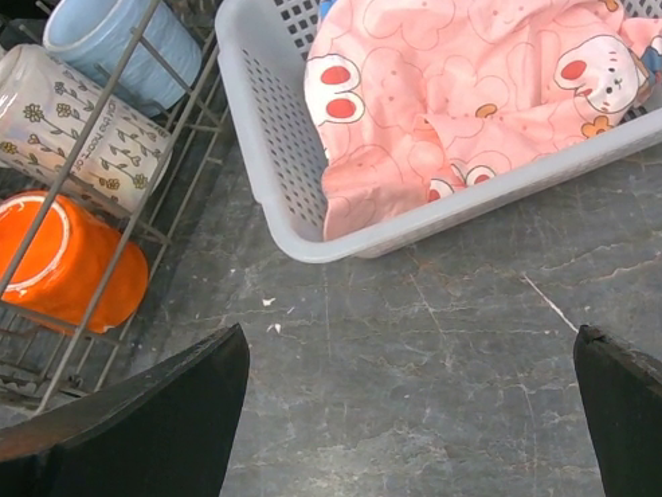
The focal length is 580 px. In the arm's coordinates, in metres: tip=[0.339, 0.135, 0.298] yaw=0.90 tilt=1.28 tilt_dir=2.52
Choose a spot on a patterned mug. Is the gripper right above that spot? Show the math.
Patterned mug: pixel (32, 104)
Going straight down, the gripper lands at: (489, 449)
Offset right in the image ≈ -0.291 m
Offset up in the image ≈ 0.219 m
Image right, in the arm's axes = (cos(yaw), sin(yaw)) = (cos(0.90), sin(0.90)) = (0.622, 0.783)
Image up, in the arm's axes = (-sin(yaw), cos(yaw)) = (-0.783, 0.622)
Move = offset right × image right + offset up × image up = -0.291 × (0.622, 0.783) + 0.219 × (-0.783, 0.622) = (-0.352, -0.092) m
Target = tip + move = (0.339, 0.135) + (-0.352, -0.092) = (-0.013, 0.043) m
Length of the move = √((-0.352)² + (-0.092)²) = 0.364 m
Lined up (within 0.02 m)? 0.364 ≥ 0.02, so no
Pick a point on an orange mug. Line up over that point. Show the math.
Orange mug: pixel (57, 278)
Going straight down, the gripper lands at: (489, 449)
Offset right in the image ≈ -0.274 m
Offset up in the image ≈ 0.103 m
Image right, in the arm's axes = (cos(yaw), sin(yaw)) = (cos(0.90), sin(0.90)) = (0.622, 0.783)
Image up, in the arm's axes = (-sin(yaw), cos(yaw)) = (-0.783, 0.622)
Move = offset right × image right + offset up × image up = -0.274 × (0.622, 0.783) + 0.103 × (-0.783, 0.622) = (-0.251, -0.150) m
Target = tip + move = (0.339, 0.135) + (-0.251, -0.150) = (0.088, -0.015) m
Length of the move = √((-0.251)² + (-0.150)²) = 0.292 m
Already lined up (within 0.02 m)? 0.292 ≥ 0.02, so no
